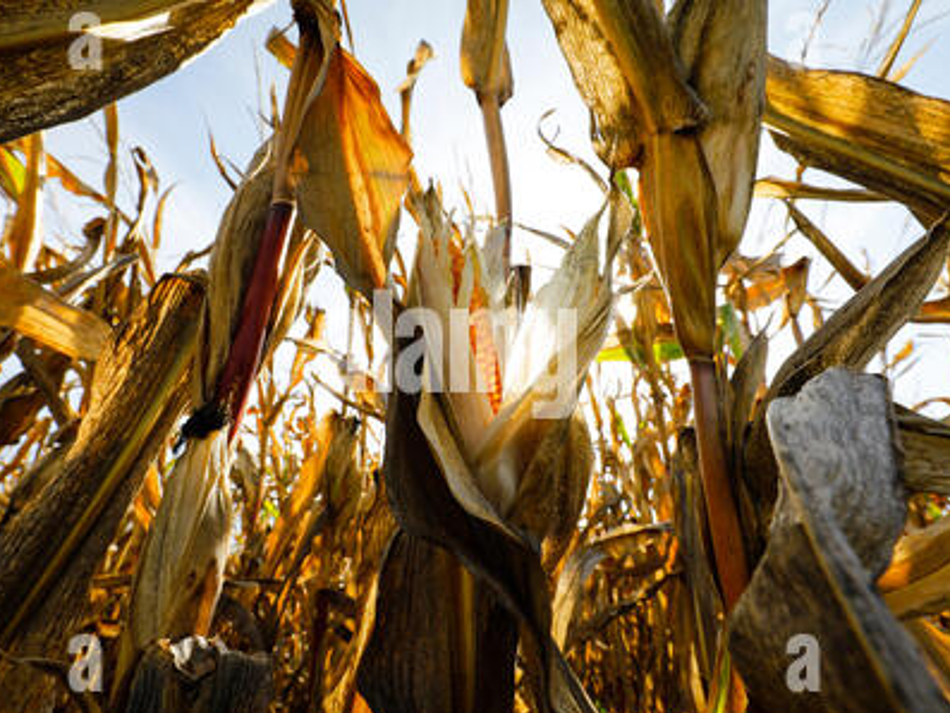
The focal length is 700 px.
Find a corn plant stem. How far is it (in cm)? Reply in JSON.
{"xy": [719, 484], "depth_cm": 51.2}
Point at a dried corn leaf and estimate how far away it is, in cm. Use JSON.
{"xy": [833, 561], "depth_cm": 32.6}
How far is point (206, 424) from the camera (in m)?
0.584
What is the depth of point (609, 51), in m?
0.530
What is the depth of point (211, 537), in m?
0.566
